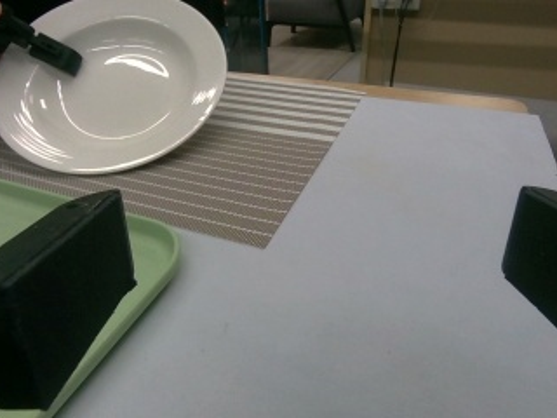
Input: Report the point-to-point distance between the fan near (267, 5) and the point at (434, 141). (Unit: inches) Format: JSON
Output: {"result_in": null}
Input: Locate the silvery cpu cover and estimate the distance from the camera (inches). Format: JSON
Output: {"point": null, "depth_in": null}
Input: Compare the depth of the point at (84, 342) and the plate near (112, 86); which is closer to the camera? Format: JSON
Output: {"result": "point at (84, 342)"}
Input: Along the viewing direction, how far away is the bare white table cover near (408, 262), in inches? Format: JSON
Output: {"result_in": 8.7}
Input: how far is it the placemat near (270, 164) to the point at (413, 70)
(Unit: inches) Format: JSON
Output: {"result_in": 52.1}
